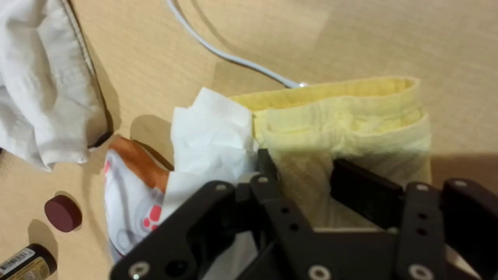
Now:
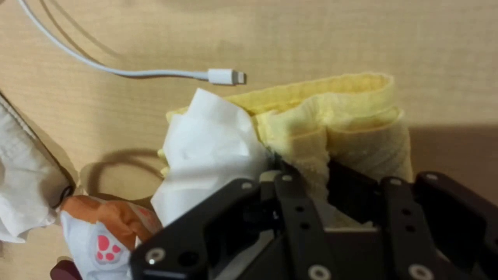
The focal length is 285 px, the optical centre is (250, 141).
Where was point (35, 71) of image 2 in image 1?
[125, 12]
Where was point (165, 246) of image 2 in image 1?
on the gripper
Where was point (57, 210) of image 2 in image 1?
[90, 150]
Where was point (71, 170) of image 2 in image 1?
[115, 117]
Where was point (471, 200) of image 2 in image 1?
on the gripper
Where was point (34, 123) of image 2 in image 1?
[98, 59]
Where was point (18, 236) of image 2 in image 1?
[48, 165]
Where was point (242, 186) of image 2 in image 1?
on the gripper
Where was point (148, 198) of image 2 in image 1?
hidden
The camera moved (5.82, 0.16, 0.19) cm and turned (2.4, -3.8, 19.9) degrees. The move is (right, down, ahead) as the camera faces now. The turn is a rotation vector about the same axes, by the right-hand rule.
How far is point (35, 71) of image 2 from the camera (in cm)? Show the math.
Match in image 1: (125, 12)
Lens distortion: small
With the camera's turn undone = (125, 12) rotated by (-2.4, 3.8, -19.9) degrees = (116, 74)
Parallax in x = 116 - 35 = 81 px
Pixels from centre = 116 - 250 = -134 px
Depth = (focal length * move right - pixels from centre * move ahead) / parallax = (285 * 5.82 - (-134) * 0.19) / 81 = (1658.7 - (-25.46)) / 81 = 1684.16 / 81 = 20.8 cm
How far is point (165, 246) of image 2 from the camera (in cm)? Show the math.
Match in image 1: it moves with the camera, so can't triangulate
Depth ≈ 8.7 cm
